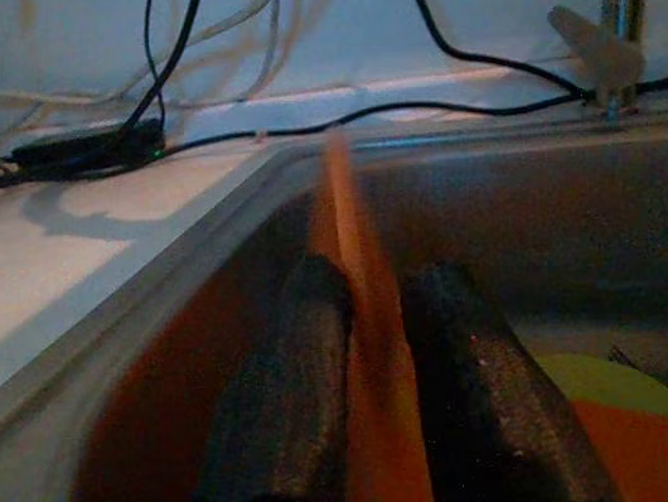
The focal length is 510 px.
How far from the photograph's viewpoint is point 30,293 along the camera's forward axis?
26.9cm

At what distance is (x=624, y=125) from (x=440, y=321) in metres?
0.35

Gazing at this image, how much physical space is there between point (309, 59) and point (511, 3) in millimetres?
178

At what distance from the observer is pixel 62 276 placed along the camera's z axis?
0.28 meters

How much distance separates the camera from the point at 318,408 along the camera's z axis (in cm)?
6.1

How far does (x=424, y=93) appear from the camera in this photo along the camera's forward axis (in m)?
0.45

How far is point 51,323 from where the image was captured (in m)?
0.24

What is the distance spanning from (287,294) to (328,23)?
40.2 centimetres

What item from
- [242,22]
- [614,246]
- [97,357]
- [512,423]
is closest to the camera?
[512,423]

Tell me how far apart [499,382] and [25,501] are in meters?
0.14

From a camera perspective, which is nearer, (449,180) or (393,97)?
(449,180)

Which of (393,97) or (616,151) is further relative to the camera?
(393,97)

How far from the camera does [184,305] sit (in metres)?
0.24

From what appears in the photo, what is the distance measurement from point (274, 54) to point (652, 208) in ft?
1.11

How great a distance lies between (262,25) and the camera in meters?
0.44

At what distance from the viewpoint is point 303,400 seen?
62 mm

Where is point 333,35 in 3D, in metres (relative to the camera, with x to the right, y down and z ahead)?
(0.000, -0.189, 0.440)

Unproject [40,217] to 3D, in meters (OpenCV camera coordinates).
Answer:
(-0.226, -0.026, 0.393)

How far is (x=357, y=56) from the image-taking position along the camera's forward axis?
451 mm

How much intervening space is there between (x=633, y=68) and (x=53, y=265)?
1.268 ft

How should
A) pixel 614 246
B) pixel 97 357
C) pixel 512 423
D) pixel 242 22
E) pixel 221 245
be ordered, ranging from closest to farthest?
pixel 512 423
pixel 97 357
pixel 221 245
pixel 614 246
pixel 242 22

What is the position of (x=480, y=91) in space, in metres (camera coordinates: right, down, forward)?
(0.127, -0.138, 0.431)

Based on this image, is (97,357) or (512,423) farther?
(97,357)
